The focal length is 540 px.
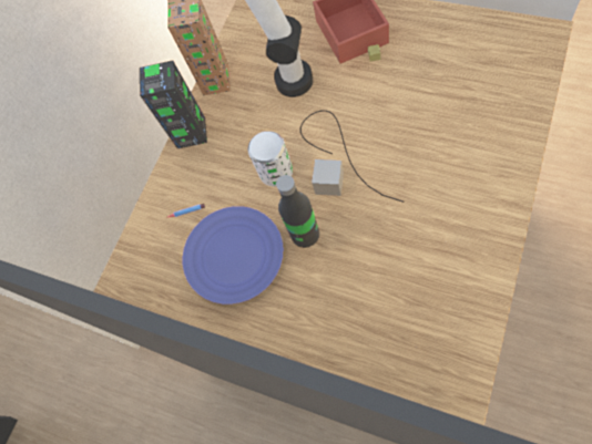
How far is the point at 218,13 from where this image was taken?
2658 millimetres

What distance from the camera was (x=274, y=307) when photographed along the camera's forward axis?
3.465 ft

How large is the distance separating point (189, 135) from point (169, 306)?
373mm

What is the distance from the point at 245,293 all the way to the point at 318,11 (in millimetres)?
669

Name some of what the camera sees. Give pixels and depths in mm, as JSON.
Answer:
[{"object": "bin", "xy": [351, 20], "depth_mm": 1297}, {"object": "plate", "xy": [232, 255], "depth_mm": 1109}, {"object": "can", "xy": [269, 156], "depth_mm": 1061}]

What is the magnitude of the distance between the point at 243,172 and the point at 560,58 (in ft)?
2.40

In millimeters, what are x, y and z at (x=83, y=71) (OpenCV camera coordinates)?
(-548, -389, 1408)

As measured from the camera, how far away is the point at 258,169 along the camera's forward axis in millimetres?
1102

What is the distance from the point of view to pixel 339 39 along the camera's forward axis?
1281 mm

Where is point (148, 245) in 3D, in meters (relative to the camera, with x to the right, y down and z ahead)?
(-0.314, 0.049, 1.153)

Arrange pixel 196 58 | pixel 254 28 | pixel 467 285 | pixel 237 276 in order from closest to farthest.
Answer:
pixel 467 285
pixel 237 276
pixel 196 58
pixel 254 28

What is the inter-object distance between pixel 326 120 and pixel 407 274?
394 mm

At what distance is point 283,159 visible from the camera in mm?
1083

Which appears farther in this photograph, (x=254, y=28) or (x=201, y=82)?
(x=254, y=28)

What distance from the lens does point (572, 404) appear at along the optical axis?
1750 mm

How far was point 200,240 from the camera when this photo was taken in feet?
3.69

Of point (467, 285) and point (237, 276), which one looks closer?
point (467, 285)

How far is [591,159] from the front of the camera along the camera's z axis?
206.3cm
